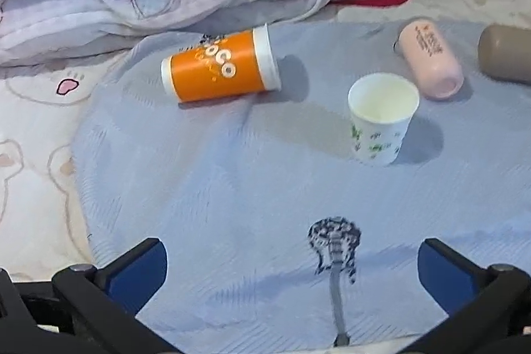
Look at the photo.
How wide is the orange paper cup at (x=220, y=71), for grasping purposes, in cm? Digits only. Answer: 7.0
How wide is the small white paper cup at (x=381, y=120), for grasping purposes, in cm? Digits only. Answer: 6.2
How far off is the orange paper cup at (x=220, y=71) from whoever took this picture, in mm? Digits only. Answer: 462
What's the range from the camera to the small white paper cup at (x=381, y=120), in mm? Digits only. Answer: 381
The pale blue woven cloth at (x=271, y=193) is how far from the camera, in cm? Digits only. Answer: 42.2
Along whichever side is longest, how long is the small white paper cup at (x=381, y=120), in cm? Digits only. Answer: 9.7
